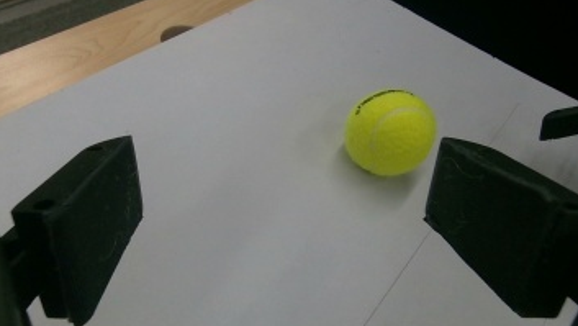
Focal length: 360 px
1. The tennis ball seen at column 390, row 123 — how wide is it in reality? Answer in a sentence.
From the image, the width of the tennis ball seen at column 390, row 123 is estimated at 6.3cm.
